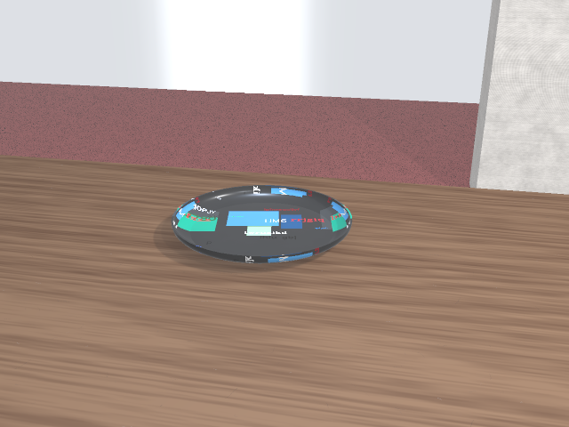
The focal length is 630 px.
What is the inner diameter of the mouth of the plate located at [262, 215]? 18.7 cm
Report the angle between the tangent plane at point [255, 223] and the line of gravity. 90 deg
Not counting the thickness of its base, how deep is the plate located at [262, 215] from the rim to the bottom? 1.5 cm
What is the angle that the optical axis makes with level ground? 23 deg
